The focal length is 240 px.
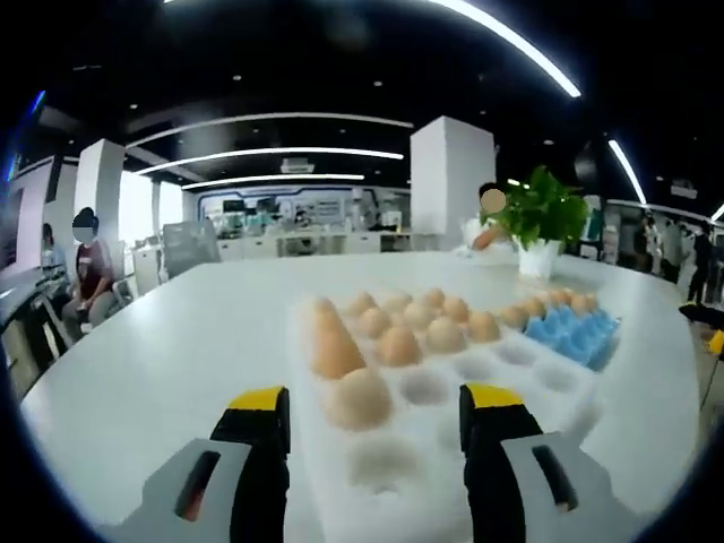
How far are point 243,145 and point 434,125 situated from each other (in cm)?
355.0

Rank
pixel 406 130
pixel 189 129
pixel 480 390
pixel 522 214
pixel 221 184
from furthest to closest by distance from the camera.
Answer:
pixel 221 184, pixel 406 130, pixel 189 129, pixel 522 214, pixel 480 390

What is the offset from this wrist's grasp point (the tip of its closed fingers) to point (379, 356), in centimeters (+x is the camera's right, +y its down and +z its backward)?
(1.1, 2.1, -8.0)

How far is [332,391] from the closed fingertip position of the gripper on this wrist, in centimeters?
4.9

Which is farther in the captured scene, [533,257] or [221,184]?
[221,184]

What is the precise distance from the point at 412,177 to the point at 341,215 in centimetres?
250.0

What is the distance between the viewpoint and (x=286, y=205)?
5481 millimetres

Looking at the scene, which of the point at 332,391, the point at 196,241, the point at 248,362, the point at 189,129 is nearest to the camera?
the point at 332,391

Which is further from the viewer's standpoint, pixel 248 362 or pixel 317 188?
pixel 317 188

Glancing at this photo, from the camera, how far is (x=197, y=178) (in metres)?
4.610

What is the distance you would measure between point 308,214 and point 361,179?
1.625 m

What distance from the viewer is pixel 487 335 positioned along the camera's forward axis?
22.6cm

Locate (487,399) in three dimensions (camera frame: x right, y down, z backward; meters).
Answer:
(0.050, 0.052, -0.083)

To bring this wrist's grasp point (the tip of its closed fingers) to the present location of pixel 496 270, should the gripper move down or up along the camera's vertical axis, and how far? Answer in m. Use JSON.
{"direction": "up", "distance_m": 0.071}

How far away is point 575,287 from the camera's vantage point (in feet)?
1.750

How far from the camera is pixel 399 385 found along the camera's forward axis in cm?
16.9

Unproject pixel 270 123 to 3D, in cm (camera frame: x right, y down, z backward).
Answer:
(-161.4, -249.5, -309.7)

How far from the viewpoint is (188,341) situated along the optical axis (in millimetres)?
268

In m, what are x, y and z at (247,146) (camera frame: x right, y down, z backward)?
(-2.442, -2.593, -3.815)

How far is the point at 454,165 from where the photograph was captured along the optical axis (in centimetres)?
307.6

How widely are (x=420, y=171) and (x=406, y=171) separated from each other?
82.24 inches

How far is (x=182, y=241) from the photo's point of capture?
57.88 inches

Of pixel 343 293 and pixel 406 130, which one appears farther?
pixel 406 130

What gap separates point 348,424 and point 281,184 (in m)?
6.140

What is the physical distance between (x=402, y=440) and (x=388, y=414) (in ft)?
0.074

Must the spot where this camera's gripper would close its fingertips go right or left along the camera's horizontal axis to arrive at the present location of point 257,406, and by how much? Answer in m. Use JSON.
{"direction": "left", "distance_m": 0.043}

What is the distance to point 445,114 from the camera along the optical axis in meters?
2.961
